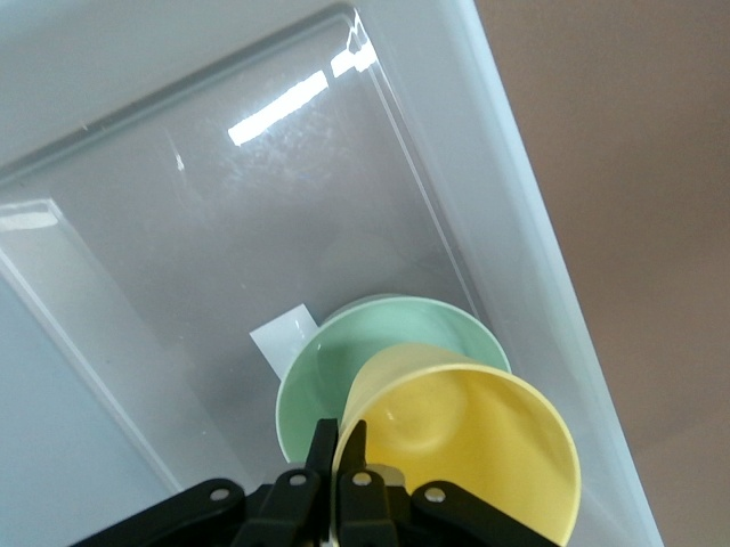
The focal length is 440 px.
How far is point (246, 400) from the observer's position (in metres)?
0.256

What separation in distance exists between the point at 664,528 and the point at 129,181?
1.393 ft

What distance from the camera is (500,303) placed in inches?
10.32

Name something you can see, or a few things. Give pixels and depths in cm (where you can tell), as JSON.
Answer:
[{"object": "bin", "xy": [513, 228], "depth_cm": 25.1}, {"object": "bowl", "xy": [365, 348]}, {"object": "cup", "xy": [479, 445], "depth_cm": 18.9}]

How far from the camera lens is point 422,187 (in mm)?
238

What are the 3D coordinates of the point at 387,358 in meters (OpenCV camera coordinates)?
(0.008, 0.033, 0.182)

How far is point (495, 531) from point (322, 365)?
14.1 cm

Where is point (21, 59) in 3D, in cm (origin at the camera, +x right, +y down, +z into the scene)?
(-15.9, -10.0, 20.1)

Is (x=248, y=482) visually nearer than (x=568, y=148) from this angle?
No

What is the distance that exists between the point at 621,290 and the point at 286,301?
7.98 inches

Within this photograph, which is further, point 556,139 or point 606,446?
point 606,446

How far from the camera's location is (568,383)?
0.282 metres

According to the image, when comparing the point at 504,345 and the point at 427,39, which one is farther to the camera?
the point at 504,345

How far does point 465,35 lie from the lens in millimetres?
222

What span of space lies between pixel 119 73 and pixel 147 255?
88 mm

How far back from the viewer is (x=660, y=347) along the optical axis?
28.5 cm

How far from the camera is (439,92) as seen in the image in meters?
0.227

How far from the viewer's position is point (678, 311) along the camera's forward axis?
0.280 meters
